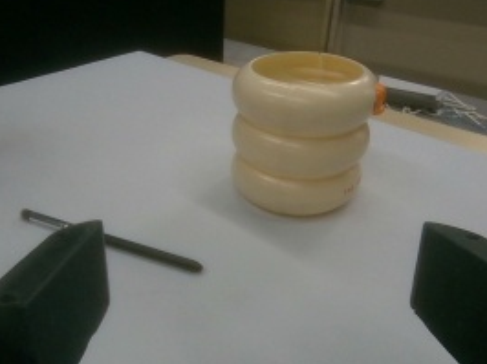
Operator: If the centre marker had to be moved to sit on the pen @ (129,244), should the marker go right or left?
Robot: left
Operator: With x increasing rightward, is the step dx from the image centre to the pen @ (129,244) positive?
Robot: no
